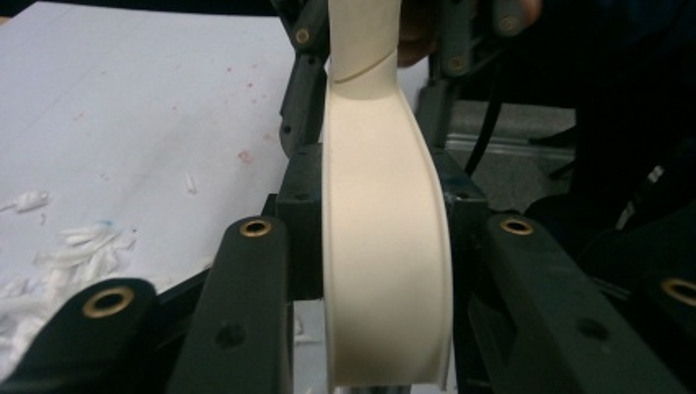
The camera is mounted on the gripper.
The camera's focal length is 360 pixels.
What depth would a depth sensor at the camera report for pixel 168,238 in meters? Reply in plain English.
It's 0.230 m away.
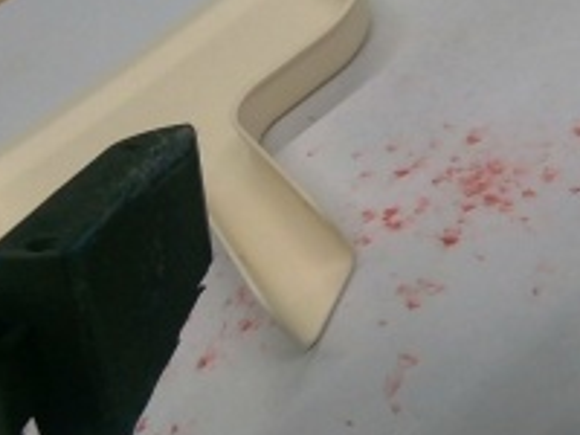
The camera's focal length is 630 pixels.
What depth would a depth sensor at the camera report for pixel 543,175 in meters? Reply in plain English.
It's 0.168 m away.
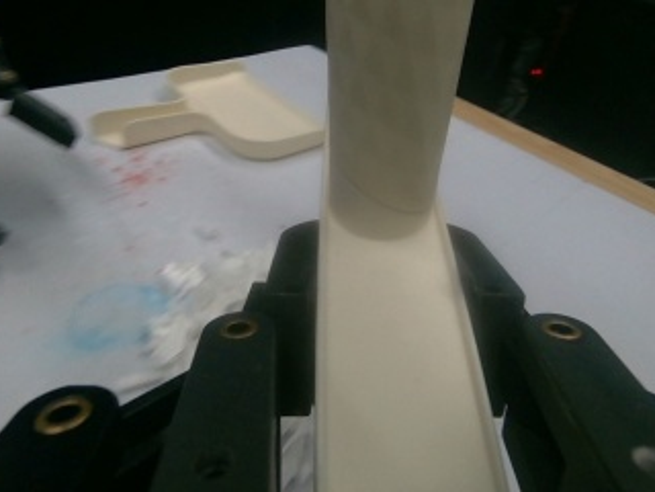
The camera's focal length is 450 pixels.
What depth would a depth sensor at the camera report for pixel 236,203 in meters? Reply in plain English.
It's 0.319 m away.
